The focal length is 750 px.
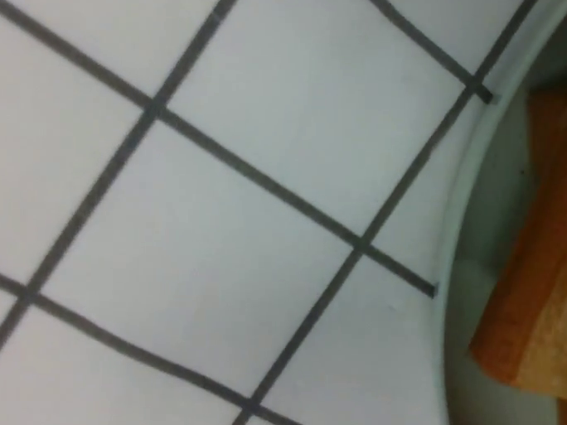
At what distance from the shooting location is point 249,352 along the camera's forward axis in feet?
0.512

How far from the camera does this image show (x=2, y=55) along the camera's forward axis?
5.18 inches

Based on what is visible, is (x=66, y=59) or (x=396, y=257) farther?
(x=396, y=257)

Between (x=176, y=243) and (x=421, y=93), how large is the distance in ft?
0.186

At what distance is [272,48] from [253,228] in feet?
0.115

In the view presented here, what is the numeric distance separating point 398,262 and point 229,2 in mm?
63

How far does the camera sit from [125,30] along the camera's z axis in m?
0.134

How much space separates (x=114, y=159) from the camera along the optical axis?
14.0cm

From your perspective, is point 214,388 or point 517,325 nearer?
point 517,325

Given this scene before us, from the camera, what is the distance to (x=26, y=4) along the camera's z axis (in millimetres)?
130

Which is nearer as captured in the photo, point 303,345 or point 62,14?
point 62,14

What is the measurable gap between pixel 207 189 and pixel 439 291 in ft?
0.161

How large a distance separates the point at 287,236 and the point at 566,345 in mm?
58

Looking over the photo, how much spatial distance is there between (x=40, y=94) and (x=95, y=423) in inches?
2.52

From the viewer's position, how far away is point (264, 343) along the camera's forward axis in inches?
6.16

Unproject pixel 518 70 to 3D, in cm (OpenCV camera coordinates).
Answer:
(4.4, -2.7, 13.5)

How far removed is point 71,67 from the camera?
13.4cm

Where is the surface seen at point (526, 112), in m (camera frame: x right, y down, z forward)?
(0.050, -0.021, 0.150)

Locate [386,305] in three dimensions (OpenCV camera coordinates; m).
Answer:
(0.022, 0.020, 0.161)

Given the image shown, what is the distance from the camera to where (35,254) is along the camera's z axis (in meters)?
0.142

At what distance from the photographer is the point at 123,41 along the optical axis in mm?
135
